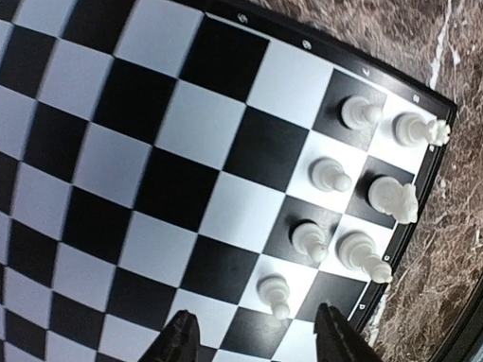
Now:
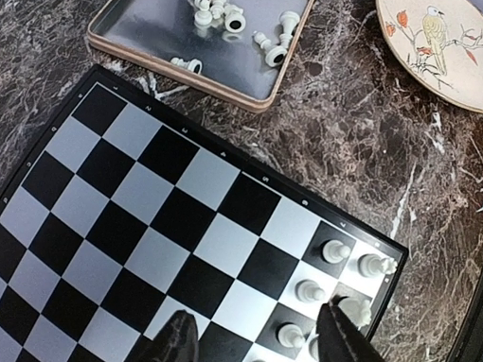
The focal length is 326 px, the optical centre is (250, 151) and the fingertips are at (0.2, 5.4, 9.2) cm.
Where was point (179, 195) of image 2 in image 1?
[122, 68]
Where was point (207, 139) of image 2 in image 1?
out of view
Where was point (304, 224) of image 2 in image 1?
[310, 76]
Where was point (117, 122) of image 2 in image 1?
out of view
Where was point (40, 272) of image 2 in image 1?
out of view
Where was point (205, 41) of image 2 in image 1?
out of view
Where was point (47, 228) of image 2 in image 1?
out of view
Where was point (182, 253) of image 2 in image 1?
[141, 149]
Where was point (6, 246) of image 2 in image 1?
out of view
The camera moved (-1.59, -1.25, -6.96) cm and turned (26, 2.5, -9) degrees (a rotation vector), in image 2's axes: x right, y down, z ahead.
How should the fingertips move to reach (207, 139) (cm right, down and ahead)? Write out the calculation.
In image 1: out of view, so can't triangulate
Estimated depth ≈ 22.3 cm
Right of the camera = (x - centre x) · depth / focal length = (207 - 250) · 22.3 / 326 = -2.9 cm
Down from the camera = (y - centre y) · depth / focal length = (139 - 151) · 22.3 / 326 = -0.8 cm
From the fingertips = (right, down, depth) - fingertips = (-2.9, -0.8, 22.3) - (0.2, 5.4, 9.2) = (-3.1, -6.2, 13.1) cm
If I closed now, would that point be between the fingertips? no
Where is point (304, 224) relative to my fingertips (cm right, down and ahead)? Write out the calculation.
In image 1: (310, 76)
Lens distortion: too large to triangulate
Estimated depth ≈ 21.4 cm
Right of the camera ≈ 3.7 cm
Down from the camera ≈ 4.9 cm
From the fingertips = (right, down, depth) - fingertips = (3.7, 4.9, 21.4) - (0.2, 5.4, 9.2) = (3.5, -0.5, 12.2) cm
If I closed now, would that point be between the fingertips? no
